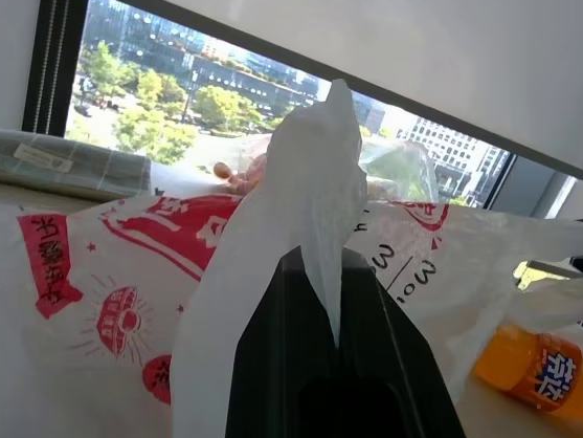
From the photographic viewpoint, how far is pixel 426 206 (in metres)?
0.15

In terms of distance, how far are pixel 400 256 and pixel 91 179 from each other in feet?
1.17

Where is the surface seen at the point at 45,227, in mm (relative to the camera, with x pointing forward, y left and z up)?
(168, 103, -4)

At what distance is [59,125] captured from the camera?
621 millimetres

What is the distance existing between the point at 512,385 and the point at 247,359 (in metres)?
0.35

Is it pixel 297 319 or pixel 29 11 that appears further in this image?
pixel 29 11

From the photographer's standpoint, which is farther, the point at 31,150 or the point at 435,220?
the point at 31,150

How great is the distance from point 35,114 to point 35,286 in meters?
0.53

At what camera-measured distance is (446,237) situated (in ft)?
0.47

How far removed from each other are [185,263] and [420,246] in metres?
0.09

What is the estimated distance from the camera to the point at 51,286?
0.16 m

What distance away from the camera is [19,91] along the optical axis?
0.56m

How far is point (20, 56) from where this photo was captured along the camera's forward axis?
546 mm

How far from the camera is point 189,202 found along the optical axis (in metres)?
0.19

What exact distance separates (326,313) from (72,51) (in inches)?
25.91

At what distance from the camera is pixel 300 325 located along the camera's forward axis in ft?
0.21

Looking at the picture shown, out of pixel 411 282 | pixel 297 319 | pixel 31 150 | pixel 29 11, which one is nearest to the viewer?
pixel 297 319

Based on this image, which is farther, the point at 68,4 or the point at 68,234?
the point at 68,4

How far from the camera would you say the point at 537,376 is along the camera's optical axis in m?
0.33

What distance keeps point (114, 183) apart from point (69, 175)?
0.137 ft

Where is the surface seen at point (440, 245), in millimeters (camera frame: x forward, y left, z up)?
(142, -50, -9)

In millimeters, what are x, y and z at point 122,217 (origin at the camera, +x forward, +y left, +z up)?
(181, 75, 1)

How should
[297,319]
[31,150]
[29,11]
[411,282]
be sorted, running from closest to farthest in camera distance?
1. [297,319]
2. [411,282]
3. [31,150]
4. [29,11]
